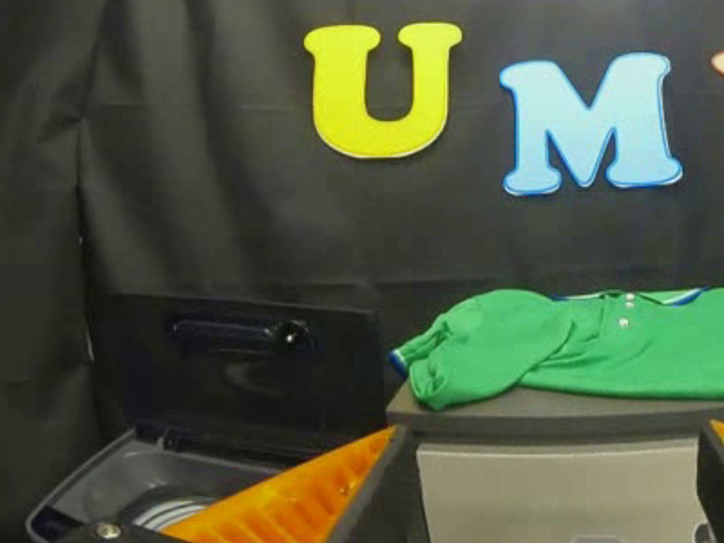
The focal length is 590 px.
Q: the depth at the point at [140, 469]?
A: 69.1 cm
Q: what's the real distance the point at [569, 417] to the point at [562, 82]
A: 92.5 cm
Q: how far away is the point at [569, 417] from the camera in this shot
A: 33.9 cm
